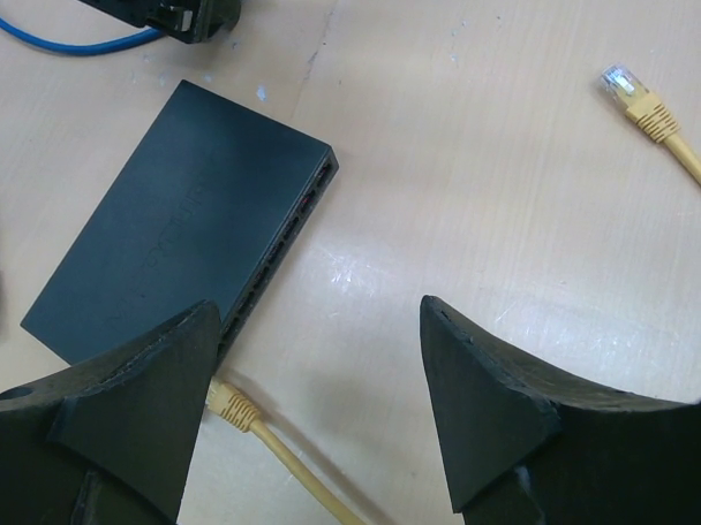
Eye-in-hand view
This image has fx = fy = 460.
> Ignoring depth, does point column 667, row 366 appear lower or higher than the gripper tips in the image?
lower
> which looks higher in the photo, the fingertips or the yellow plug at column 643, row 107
the yellow plug at column 643, row 107
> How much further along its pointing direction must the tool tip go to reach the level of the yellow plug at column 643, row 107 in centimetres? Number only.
10.8
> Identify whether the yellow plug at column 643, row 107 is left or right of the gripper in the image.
right
